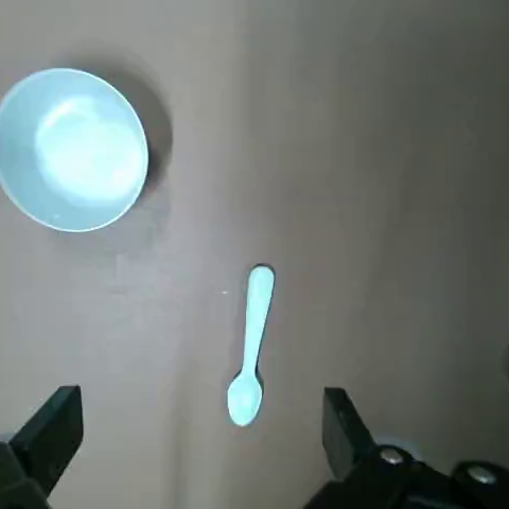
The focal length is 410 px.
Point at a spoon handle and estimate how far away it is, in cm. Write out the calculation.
Location: (261, 278)
Endpoints: (253, 374), (262, 265)
Size in the image = sqrt((262 - 253)^2 + (374 - 265)^2) = 109 px
Actual size: about 10.7 cm
Depth = focal length * actual size / size in the image = 410 * 10.7 / 109 = 40.2 cm
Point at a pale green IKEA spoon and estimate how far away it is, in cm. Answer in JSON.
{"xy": [244, 392], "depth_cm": 40.0}
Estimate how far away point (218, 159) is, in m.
0.353
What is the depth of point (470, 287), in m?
0.370
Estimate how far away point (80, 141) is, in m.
0.347
